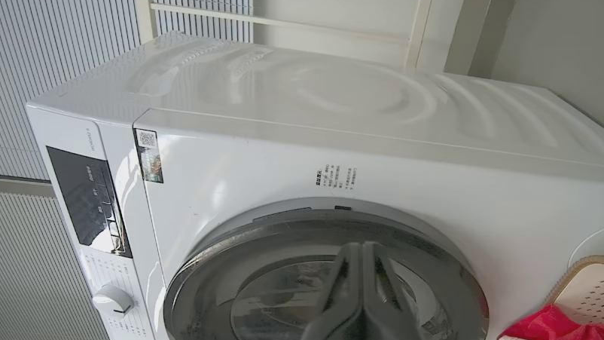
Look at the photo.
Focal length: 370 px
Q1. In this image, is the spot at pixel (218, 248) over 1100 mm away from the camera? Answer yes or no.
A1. No

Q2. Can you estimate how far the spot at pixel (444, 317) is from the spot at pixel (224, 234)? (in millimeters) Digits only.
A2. 368

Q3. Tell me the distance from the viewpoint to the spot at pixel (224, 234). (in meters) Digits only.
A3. 0.514

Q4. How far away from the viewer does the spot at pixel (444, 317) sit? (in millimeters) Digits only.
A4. 549

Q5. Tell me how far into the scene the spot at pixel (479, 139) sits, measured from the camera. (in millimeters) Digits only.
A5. 545

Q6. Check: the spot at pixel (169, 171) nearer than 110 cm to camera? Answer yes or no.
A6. Yes

